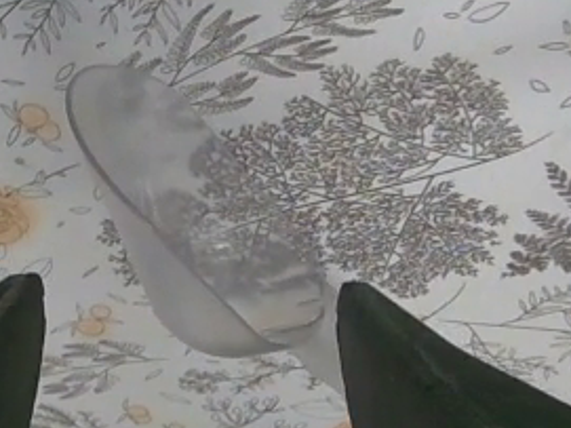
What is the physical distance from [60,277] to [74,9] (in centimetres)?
11.9

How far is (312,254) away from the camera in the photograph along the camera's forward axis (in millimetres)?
311

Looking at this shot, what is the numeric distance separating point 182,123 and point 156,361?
127 mm

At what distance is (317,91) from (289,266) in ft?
0.259

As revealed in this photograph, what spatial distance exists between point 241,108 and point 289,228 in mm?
55

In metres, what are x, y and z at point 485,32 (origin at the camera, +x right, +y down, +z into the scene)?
(0.059, -0.054, 0.250)

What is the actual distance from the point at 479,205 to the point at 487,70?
0.055m

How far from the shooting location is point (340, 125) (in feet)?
0.894

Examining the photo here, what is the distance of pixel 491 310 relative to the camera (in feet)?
1.088

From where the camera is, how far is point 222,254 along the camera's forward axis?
1.020 feet

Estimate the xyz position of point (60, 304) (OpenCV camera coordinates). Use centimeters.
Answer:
(-9.2, 3.7, 33.1)

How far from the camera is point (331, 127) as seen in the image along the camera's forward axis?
272mm

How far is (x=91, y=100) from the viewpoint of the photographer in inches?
10.43

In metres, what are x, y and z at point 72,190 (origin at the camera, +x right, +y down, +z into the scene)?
(-0.077, -0.008, 0.291)

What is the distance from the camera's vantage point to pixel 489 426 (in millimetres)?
81

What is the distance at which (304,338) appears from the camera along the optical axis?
343 mm

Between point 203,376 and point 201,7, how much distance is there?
17.8cm

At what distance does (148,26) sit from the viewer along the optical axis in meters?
0.247

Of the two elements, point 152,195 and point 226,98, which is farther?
point 152,195
